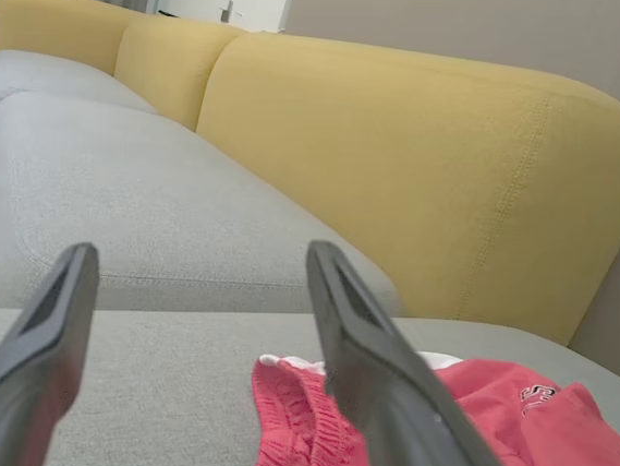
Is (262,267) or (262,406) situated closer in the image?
(262,406)

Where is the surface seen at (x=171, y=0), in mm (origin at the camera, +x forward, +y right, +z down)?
(2867, -765, -1307)

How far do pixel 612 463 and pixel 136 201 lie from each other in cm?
56.2

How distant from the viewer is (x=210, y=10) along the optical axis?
240.5 centimetres

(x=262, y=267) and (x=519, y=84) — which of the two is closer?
(x=262, y=267)

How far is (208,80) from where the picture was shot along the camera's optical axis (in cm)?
161.5

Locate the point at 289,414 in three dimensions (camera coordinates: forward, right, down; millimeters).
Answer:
(310, -13, 103)

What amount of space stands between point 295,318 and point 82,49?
2405mm

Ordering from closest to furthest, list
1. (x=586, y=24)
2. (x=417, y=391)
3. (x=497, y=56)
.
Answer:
(x=417, y=391) → (x=586, y=24) → (x=497, y=56)

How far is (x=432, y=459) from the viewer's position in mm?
69

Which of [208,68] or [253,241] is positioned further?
[208,68]

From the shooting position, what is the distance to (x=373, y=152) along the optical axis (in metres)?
0.968

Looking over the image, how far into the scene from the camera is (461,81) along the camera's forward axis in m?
0.877

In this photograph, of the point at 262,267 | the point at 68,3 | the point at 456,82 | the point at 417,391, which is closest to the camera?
the point at 417,391

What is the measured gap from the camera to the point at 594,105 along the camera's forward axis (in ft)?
2.659

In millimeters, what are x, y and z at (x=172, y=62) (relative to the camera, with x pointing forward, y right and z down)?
(1827, -482, -606)

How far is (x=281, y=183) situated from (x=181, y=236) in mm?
555

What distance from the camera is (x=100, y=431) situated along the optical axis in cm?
26.6

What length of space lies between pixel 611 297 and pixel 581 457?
69.9 cm

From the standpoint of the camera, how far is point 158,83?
6.272 ft

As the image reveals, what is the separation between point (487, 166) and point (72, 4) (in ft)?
7.576

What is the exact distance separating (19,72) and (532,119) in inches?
62.66

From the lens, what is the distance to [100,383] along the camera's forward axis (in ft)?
0.998
